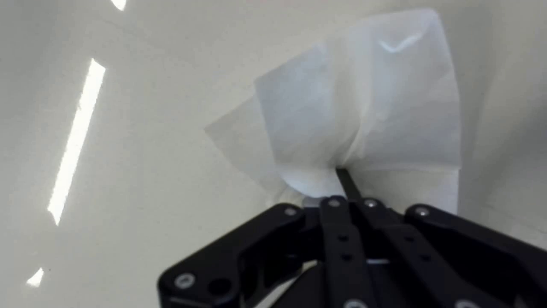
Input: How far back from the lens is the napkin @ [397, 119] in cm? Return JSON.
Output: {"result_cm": 16.0}
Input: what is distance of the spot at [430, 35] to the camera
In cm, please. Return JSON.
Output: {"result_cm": 15.1}
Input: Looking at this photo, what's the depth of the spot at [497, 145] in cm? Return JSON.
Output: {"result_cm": 16.3}
